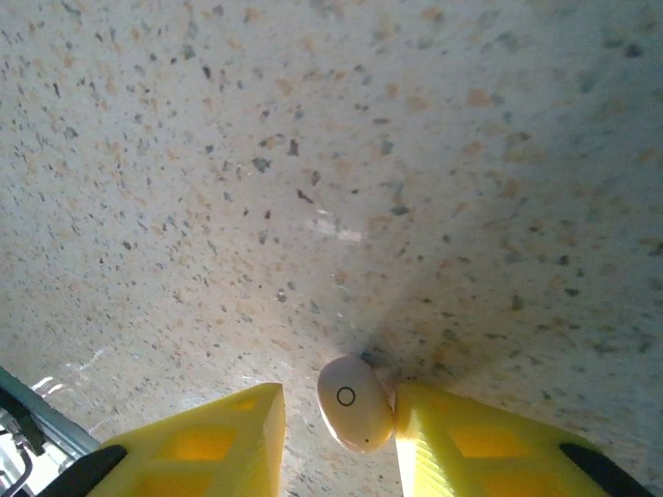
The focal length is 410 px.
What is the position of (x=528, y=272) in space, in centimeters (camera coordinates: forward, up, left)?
(6.7, -0.3, -3.3)

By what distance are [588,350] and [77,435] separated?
357mm

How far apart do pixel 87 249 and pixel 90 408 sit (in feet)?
0.496

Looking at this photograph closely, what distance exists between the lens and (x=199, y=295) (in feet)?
0.403

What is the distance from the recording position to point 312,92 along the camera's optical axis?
0.072 metres

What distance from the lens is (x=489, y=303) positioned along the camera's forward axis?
0.074 metres

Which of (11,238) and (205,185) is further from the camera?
(11,238)

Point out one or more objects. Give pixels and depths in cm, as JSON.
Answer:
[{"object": "whitish earbud", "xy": [354, 402], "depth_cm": 9.0}]

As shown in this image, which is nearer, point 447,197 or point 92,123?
point 447,197

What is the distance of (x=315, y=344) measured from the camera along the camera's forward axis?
4.13 inches

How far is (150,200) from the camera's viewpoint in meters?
0.113

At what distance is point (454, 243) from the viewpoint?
7.2 cm

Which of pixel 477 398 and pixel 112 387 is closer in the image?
pixel 477 398

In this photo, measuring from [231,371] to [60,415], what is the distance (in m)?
0.255

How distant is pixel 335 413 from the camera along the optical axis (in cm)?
9.1

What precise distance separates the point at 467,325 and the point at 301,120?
1.98 inches

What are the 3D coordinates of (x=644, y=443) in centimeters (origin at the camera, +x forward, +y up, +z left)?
(7.1, -3.4, -5.5)

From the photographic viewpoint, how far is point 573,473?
0.181 ft
